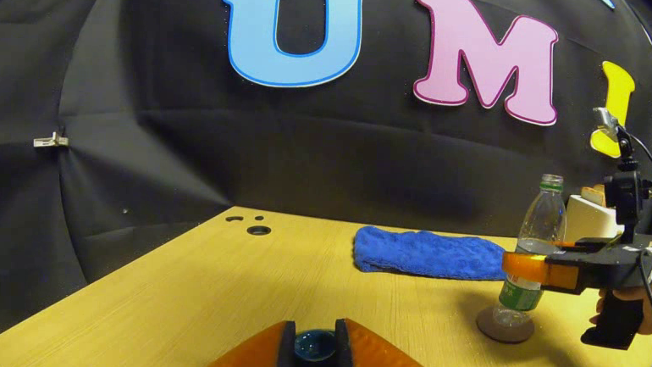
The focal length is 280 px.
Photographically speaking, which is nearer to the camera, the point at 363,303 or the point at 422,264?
the point at 363,303

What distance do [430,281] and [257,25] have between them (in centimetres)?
65.4

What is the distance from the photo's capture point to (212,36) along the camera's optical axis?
499 mm

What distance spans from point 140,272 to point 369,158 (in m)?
0.507

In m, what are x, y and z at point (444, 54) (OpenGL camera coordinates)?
(0.241, 0.296, -0.452)

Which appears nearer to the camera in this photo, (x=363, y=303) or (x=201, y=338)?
(x=201, y=338)

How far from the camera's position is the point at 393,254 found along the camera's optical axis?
45.0 centimetres

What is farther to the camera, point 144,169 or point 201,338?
point 144,169

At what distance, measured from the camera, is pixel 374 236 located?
20.91 inches

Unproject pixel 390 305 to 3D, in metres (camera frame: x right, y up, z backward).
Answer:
(0.095, -0.193, -0.340)

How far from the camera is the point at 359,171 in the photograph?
1.923 ft

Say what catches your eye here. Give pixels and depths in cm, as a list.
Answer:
- wooden table [174,314]: 27.0 cm
- teacup lid [312,353]: 10.4 cm
- blue cloth [428,254]: 46.0 cm
- coaster [494,330]: 25.8 cm
- bottle [540,228]: 22.9 cm

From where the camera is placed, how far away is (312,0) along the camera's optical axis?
1.474ft

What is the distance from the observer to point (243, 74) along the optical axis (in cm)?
51.8

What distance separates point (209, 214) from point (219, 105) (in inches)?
13.25

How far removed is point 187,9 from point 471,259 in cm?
88.9

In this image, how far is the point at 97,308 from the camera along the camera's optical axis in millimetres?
227

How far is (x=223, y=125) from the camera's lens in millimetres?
589
